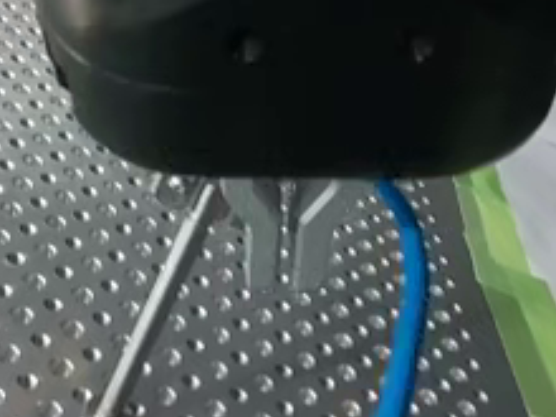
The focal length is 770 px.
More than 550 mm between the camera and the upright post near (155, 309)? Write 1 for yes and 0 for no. 0
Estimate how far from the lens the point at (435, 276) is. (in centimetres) 42.7
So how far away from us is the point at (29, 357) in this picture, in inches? 10.8
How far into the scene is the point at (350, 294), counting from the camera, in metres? 0.383
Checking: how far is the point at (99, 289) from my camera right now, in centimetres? 31.5
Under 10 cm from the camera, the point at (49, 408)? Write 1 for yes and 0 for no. 0
